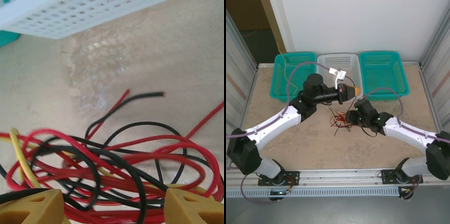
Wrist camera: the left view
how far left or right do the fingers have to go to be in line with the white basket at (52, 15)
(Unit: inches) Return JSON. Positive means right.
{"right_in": -2.3}
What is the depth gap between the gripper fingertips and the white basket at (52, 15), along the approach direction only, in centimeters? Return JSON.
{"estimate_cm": 14.4}
